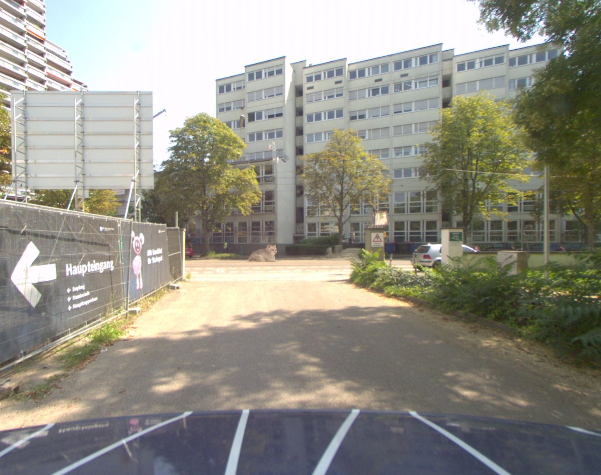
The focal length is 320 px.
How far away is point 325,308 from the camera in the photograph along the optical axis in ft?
26.2

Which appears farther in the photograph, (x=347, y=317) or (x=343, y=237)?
(x=343, y=237)

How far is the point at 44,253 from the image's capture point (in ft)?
12.4

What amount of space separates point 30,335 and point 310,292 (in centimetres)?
783

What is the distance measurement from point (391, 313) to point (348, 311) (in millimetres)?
906

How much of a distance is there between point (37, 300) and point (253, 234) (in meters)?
36.9

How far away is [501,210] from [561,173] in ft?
141

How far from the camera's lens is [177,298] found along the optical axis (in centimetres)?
877

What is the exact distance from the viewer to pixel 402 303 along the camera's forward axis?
318 inches

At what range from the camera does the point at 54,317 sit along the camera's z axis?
3.89 m

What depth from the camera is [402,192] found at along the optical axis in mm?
44501

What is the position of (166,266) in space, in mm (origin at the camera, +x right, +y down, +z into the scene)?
(-4102, 890, 9292)

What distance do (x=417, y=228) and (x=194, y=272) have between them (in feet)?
120

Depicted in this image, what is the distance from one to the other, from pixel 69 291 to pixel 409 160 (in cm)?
4447

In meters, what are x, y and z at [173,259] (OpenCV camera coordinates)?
(-4.65, 0.81, 11.20)

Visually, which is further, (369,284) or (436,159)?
(436,159)

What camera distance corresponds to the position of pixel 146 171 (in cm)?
1087

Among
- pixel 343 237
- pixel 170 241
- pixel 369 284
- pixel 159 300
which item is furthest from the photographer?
pixel 343 237

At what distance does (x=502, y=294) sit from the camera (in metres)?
5.80

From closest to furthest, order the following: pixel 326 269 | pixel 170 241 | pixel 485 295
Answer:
pixel 485 295
pixel 170 241
pixel 326 269

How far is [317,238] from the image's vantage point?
45489 mm

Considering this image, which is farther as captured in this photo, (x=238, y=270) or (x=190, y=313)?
(x=238, y=270)

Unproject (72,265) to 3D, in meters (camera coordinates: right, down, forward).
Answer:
(-3.32, 0.41, 4.24)
